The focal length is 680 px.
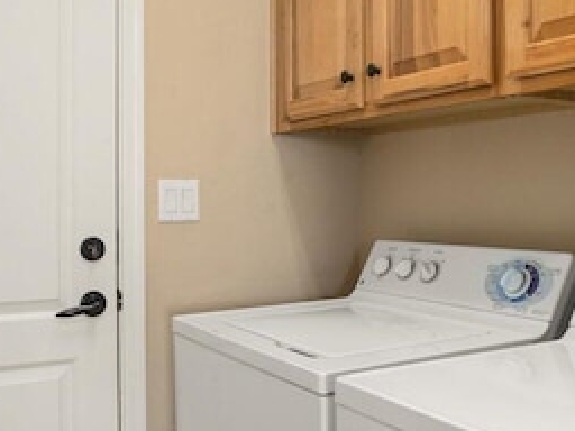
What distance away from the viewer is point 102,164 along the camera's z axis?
185cm

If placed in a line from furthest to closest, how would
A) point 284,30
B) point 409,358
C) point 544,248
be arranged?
point 284,30 → point 544,248 → point 409,358

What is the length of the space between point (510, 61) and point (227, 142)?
3.16 ft

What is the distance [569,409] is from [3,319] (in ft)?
4.55

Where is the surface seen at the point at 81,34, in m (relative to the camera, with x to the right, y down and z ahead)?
(-0.54, -0.48, 1.82)

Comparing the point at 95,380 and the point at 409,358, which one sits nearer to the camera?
the point at 409,358

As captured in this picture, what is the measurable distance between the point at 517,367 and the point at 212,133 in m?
1.17

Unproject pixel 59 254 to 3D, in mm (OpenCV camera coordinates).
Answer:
(-590, 101, 1805)

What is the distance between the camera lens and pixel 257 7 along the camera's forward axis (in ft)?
6.76

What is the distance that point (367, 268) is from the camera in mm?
2019

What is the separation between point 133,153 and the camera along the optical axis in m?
1.88

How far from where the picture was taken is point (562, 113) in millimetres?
1600

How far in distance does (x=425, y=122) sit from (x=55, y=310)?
44.7 inches

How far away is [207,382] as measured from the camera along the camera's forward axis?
155 centimetres

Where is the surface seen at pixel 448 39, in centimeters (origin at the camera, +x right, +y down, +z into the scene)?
(34, -38, 141)

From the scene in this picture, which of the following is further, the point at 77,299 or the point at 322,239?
the point at 322,239

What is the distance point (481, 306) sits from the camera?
157cm

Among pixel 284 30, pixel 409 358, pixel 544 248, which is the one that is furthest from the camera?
pixel 284 30

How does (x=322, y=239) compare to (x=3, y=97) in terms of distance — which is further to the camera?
(x=322, y=239)

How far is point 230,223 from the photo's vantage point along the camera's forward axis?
2038 millimetres

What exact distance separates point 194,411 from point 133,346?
34 cm

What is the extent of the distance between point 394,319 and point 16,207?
989 mm

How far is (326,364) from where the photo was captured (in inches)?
45.5
